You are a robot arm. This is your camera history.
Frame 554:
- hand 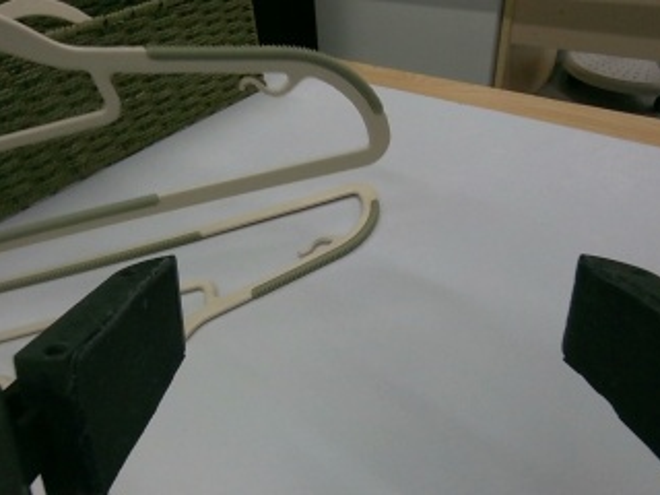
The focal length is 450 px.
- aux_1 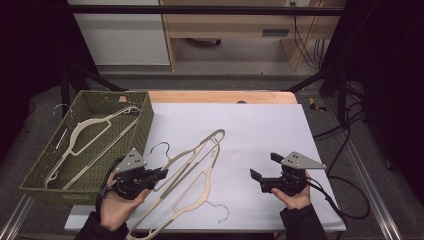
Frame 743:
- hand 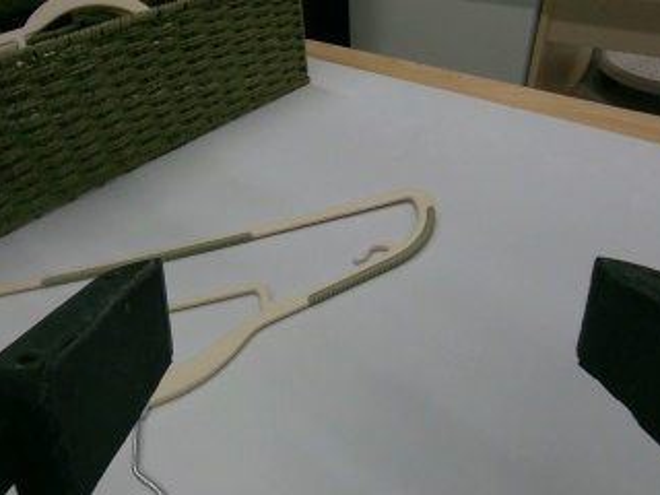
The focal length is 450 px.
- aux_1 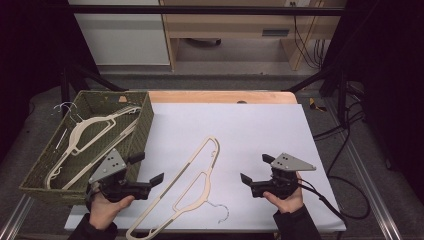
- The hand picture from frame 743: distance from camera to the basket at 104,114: 37.6 cm
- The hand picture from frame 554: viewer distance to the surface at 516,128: 40.3 cm
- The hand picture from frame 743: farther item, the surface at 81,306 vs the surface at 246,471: the surface at 246,471
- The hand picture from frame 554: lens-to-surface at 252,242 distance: 32.2 cm
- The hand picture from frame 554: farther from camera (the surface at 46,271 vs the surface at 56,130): the surface at 56,130
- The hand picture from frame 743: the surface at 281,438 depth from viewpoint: 21.5 cm
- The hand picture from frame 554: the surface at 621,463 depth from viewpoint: 18.6 cm
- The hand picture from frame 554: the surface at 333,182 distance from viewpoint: 37.0 cm
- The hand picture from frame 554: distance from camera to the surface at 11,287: 31.1 cm
